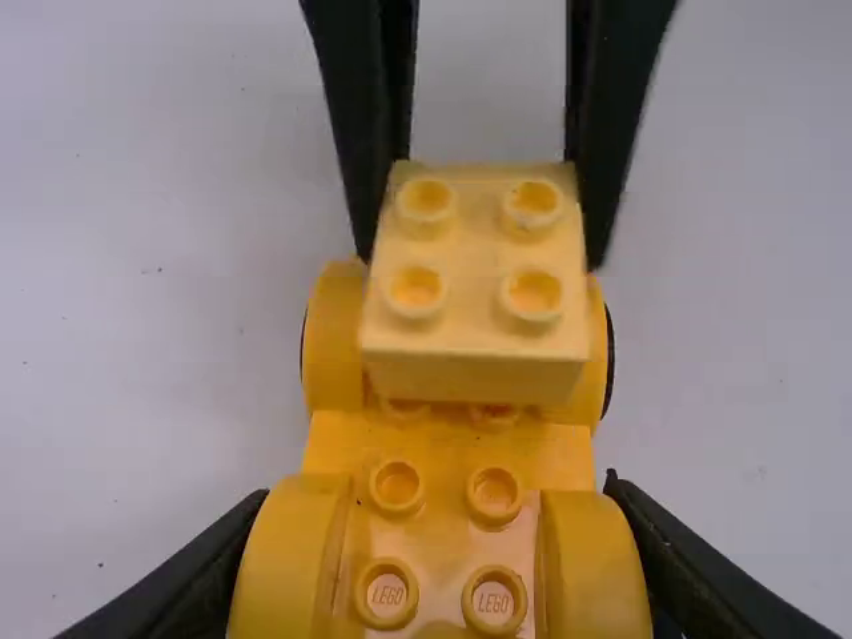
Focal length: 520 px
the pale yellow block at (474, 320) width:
32 mm
